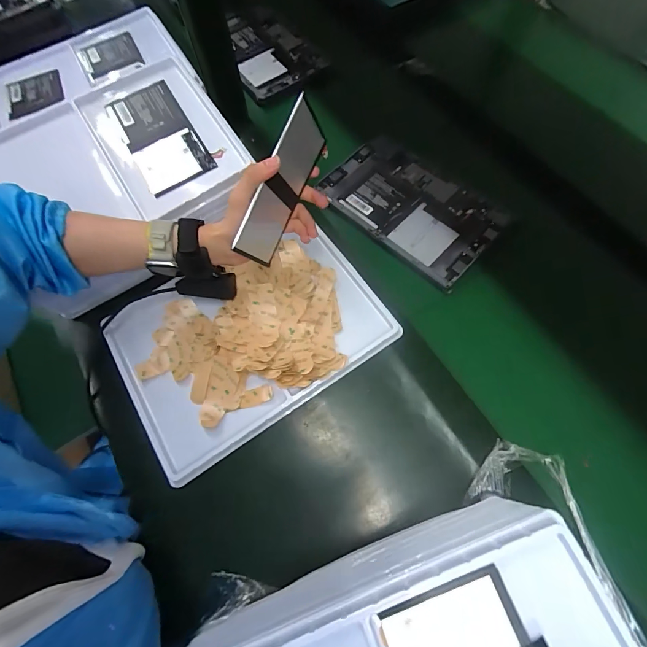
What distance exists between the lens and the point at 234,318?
0.452m

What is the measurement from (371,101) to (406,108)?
0.205 feet

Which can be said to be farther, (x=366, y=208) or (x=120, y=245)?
(x=366, y=208)

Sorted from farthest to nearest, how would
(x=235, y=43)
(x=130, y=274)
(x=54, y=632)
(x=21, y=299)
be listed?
(x=235, y=43) > (x=130, y=274) > (x=21, y=299) > (x=54, y=632)

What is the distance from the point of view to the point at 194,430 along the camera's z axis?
425 millimetres

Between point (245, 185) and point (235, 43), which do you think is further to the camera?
point (235, 43)

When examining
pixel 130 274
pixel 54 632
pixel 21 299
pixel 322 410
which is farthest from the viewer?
pixel 322 410

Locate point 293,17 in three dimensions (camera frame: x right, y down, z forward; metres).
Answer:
(-0.069, -0.694, 0.809)

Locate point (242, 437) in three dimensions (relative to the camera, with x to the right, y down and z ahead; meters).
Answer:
(-0.095, 0.133, 0.414)

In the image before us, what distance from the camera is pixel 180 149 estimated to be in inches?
19.08

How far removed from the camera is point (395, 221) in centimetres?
51.4

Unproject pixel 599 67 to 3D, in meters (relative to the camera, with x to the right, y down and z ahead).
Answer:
(0.545, -0.505, 0.704)

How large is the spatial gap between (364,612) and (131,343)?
397 mm

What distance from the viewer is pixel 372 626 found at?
0.244 meters

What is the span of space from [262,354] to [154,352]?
149 mm

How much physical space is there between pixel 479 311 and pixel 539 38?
0.664 m

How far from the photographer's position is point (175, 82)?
52.1cm

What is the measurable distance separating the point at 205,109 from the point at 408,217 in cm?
32.2

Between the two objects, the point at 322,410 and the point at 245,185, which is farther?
the point at 322,410

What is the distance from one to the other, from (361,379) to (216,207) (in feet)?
1.086

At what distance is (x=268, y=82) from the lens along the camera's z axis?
2.127 ft

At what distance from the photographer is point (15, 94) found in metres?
0.611

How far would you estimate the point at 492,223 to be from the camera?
50.5 cm
